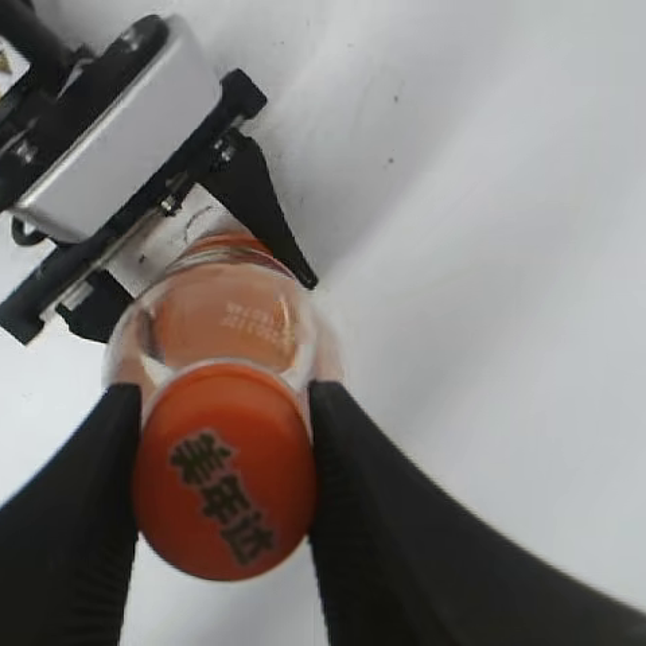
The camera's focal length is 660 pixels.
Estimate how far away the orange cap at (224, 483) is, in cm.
9.8
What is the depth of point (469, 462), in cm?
34.2
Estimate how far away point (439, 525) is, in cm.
7.5
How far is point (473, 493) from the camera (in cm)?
34.4
